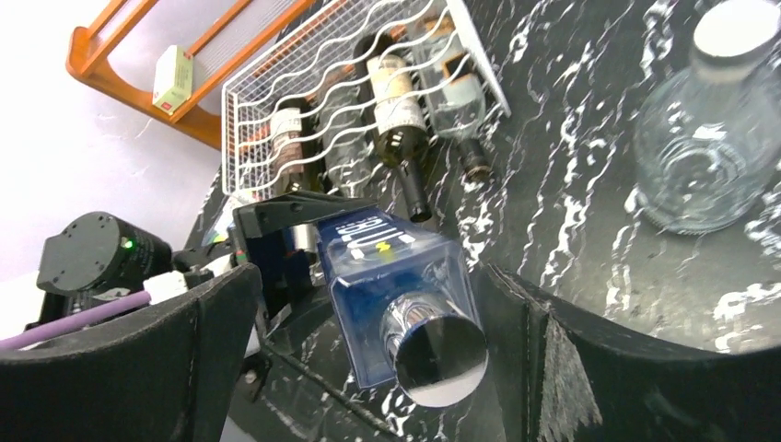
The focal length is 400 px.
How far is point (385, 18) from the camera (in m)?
0.62
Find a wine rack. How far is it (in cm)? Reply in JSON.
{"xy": [302, 68], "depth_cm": 65.9}
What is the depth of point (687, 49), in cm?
42.5
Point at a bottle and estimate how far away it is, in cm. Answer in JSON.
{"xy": [400, 137], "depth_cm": 51.5}
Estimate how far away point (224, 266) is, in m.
0.30
